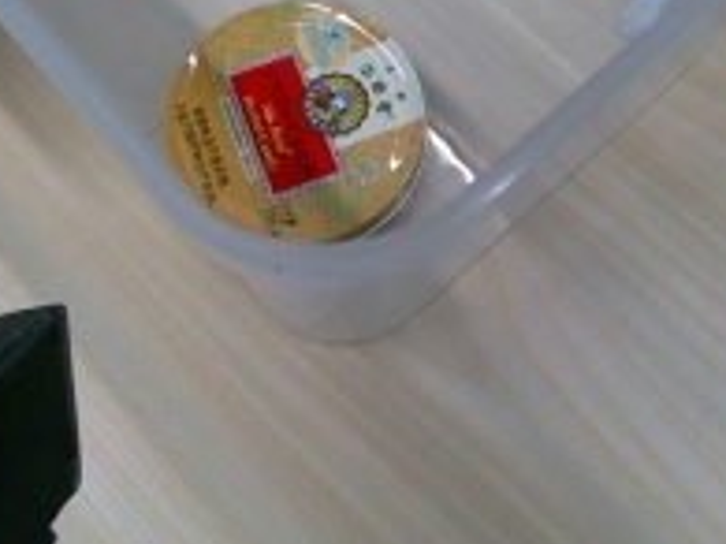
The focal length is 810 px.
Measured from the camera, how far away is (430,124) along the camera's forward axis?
9.53 inches

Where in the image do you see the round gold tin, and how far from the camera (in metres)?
(299, 124), 0.213 metres

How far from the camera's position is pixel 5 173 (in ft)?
0.782

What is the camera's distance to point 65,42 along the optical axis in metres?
0.249

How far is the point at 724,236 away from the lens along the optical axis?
0.234m

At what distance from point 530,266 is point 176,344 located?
10.2 centimetres

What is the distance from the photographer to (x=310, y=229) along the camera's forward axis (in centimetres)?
20.7

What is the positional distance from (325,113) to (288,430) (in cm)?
8.6

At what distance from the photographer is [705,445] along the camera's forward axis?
22.0 centimetres

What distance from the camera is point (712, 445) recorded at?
220 millimetres

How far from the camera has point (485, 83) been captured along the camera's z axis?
24.5 centimetres

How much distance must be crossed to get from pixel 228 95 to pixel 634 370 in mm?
134

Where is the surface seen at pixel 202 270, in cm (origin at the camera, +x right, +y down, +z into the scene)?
(-4.5, -0.1, 23.1)

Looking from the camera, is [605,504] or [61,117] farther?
[61,117]

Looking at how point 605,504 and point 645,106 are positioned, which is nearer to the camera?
point 605,504

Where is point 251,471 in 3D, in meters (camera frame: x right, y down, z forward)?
(-0.030, 0.054, 0.218)
